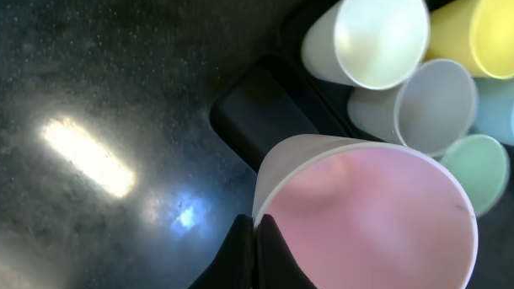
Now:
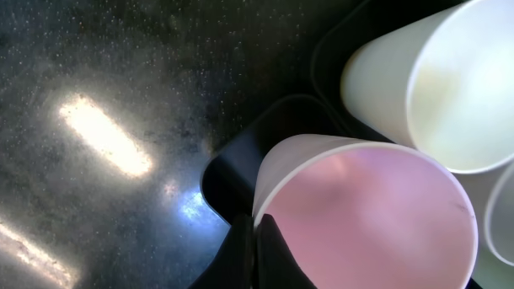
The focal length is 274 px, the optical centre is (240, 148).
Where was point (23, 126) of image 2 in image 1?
[70, 90]
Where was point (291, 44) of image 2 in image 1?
[262, 27]
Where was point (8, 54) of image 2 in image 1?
[61, 37]
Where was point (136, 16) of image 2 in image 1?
[152, 9]
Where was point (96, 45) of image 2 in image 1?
[124, 29]
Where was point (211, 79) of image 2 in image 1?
[207, 53]
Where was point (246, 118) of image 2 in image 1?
[233, 81]
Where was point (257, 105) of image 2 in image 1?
[241, 72]
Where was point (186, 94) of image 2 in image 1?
[189, 64]
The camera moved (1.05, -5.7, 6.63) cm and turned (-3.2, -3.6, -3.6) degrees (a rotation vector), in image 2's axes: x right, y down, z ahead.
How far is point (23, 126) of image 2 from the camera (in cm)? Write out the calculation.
In image 1: (70, 90)
Lens distortion: small
Without the rotation = (70, 90) rotated by (3.2, 3.6, 3.6) degrees = (95, 66)
Parallax in x = 95 - 23 = 72 px
Pixels from centre = 95 - 240 = -145 px
Depth = (focal length · move right - pixels from centre · move ahead) / parallax = (274 · 1.05 - (-145) · 6.63) / 72 = (287.7 - (-961.35)) / 72 = 1249.05 / 72 = 17.3 cm
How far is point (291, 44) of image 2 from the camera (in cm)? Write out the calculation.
In image 1: (262, 27)
Lens distortion: small
Without the rotation = (262, 27) rotated by (3.2, 3.6, 3.6) degrees = (289, 9)
Parallax in y = 9 - 44 = -35 px
Pixels from centre = 9 - 148 = -139 px
Depth = (focal length · move down - pixels from centre · move ahead) / parallax = (274 · (-5.7) - (-139) · 6.63) / (-35) = (-1561.8 - (-921.57)) / (-35) = -640.23 / (-35) = 18.3 cm
